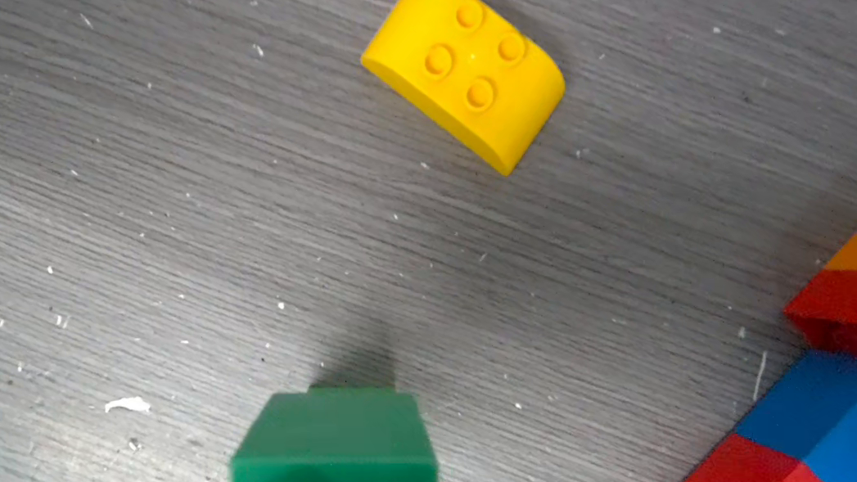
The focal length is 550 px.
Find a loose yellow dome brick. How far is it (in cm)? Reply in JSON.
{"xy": [462, 69], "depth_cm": 16.9}
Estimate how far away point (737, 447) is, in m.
0.180
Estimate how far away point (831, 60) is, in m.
0.184
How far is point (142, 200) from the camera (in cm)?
19.5
